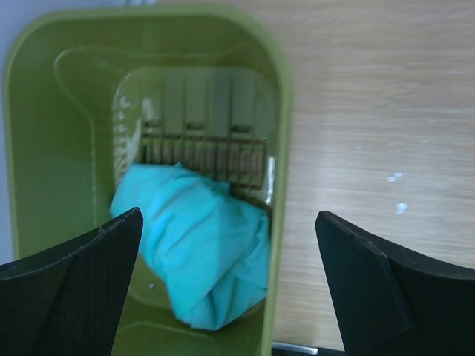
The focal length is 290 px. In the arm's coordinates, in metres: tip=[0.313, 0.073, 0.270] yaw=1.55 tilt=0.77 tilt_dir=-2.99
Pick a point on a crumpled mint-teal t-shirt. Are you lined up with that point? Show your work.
Crumpled mint-teal t-shirt: pixel (197, 248)
Spot straight below the gripper: (264, 172)
Error right in the image ≈ -0.079 m
Error up in the image ≈ -0.092 m
Image right, in the arm's axes = (cos(yaw), sin(yaw)) = (cos(1.55), sin(1.55)) = (0.021, 1.000)
Image up, in the arm's axes = (-sin(yaw), cos(yaw)) = (-1.000, 0.021)
Move = error right × image right + error up × image up = -0.079 × (0.021, 1.000) + (-0.092) × (-1.000, 0.021) = (0.090, -0.081) m
Goal = tip + move = (0.313, 0.073) + (0.090, -0.081) = (0.403, -0.008) m
Length of the move = √(0.090² + (-0.081)²) = 0.121 m
Lined up (within 0.02 m)? 0.121 ≥ 0.02, so no
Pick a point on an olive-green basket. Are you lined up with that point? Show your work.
Olive-green basket: pixel (59, 111)
Spot straight below the gripper: (264, 172)
Error right in the image ≈ -0.226 m
Error up in the image ≈ 0.073 m
Image right, in the arm's axes = (cos(yaw), sin(yaw)) = (cos(1.55), sin(1.55)) = (0.021, 1.000)
Image up, in the arm's axes = (-sin(yaw), cos(yaw)) = (-1.000, 0.021)
Move = error right × image right + error up × image up = -0.226 × (0.021, 1.000) + 0.073 × (-1.000, 0.021) = (-0.078, -0.224) m
Goal = tip + move = (0.313, 0.073) + (-0.078, -0.224) = (0.235, -0.151) m
Length of the move = √((-0.078)² + (-0.224)²) = 0.237 m
Lined up (within 0.02 m)? 0.237 ≥ 0.02, so no
